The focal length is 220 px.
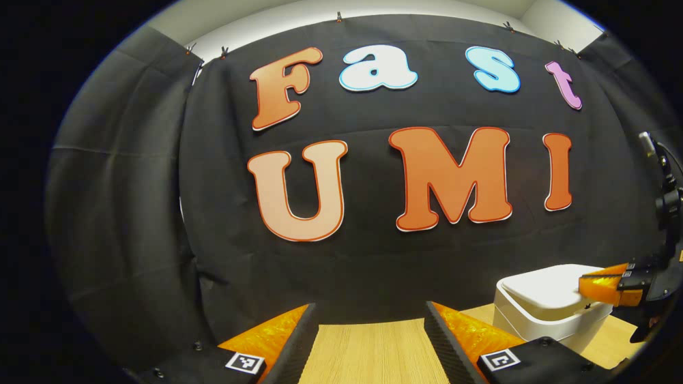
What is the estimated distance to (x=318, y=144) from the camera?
543 mm

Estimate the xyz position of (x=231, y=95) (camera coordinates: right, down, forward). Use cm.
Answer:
(-40.8, -40.4, 64.2)

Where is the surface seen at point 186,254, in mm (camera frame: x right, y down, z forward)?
(-502, 204, 531)

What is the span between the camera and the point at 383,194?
0.52 metres

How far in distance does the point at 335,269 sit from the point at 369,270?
3.62 inches

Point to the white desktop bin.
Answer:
[545,316]

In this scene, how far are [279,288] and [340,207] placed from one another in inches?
13.60

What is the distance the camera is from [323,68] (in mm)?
569

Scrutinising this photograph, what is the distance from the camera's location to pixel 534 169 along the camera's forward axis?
430mm

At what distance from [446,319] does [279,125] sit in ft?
2.06

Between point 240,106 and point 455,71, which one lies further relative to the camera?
point 240,106

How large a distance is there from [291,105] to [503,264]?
82.7cm

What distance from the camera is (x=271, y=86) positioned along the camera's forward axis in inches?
23.71

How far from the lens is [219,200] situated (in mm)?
598

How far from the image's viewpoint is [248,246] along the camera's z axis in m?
0.59

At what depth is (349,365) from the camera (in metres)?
0.35

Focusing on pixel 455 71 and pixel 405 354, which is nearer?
pixel 405 354
